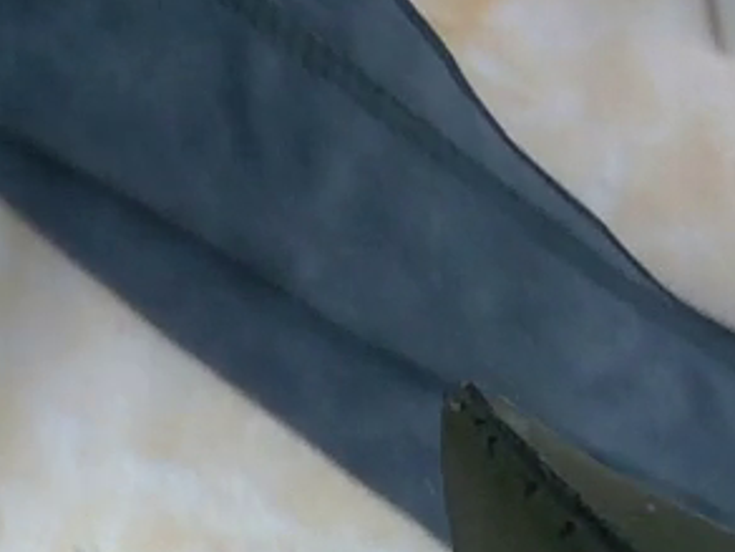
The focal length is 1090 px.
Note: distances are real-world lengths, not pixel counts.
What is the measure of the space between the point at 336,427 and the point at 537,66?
0.315 feet

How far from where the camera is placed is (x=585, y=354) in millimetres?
262

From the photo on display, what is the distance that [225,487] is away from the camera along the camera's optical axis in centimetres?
23.5

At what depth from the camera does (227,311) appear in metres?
0.228

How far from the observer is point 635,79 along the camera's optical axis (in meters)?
0.275

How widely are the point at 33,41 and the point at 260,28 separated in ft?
0.154

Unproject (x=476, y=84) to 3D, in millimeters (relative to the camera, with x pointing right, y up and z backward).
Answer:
(24, 44, -256)

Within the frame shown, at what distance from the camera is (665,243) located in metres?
0.282

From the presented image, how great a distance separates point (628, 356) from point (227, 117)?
11.2cm

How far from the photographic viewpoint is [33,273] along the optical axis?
0.214m

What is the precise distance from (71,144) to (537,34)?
0.114 meters

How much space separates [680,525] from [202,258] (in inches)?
5.47

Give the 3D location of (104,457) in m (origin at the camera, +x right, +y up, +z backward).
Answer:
(-0.056, -0.038, -0.223)

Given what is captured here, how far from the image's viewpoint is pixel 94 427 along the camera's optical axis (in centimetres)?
22.2

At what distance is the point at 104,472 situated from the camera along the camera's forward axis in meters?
0.223

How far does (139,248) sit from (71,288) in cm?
1.6

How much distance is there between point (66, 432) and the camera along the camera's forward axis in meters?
0.219

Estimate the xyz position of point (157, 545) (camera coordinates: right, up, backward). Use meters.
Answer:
(-0.046, -0.058, -0.229)

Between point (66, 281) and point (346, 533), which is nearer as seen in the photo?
point (66, 281)
